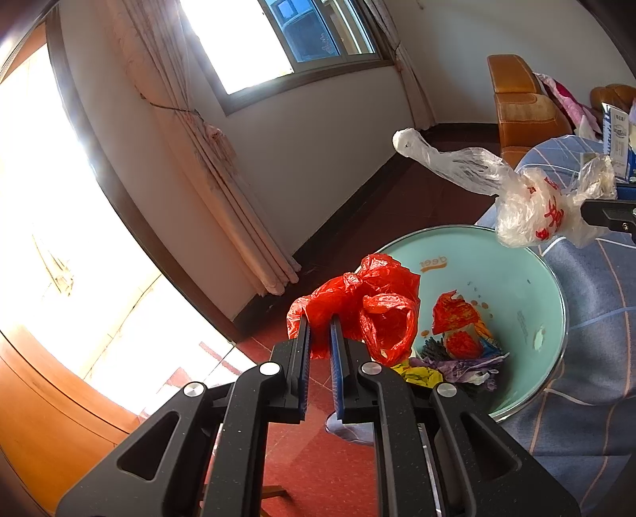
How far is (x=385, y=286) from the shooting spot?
0.12m

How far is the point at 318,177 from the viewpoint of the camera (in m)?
1.30

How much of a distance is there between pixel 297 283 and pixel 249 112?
0.88 metres

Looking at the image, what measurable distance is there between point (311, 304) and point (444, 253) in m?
0.23

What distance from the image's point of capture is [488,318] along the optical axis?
0.28m

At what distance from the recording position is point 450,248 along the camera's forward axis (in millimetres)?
269

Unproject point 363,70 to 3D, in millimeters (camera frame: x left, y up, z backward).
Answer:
(-334, 1426, -1410)

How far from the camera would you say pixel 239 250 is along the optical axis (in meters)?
0.92

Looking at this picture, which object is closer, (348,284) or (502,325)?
(348,284)

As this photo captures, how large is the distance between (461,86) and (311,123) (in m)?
1.82

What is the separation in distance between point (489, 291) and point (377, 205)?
1381mm

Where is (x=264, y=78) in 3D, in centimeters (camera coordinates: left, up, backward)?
(27.7, 93.5, -98.2)

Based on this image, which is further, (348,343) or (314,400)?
(314,400)

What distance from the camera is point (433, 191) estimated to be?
146.7 cm

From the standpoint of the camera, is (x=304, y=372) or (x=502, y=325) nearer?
(x=304, y=372)

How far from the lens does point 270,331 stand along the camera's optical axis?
1072 mm

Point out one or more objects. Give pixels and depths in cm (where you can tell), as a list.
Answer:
- clear bag (529, 211)
- mint-green basin (513, 271): 21.3 cm
- crumpled red plastic bag (370, 306): 11.1 cm

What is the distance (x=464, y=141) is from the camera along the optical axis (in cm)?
185.7
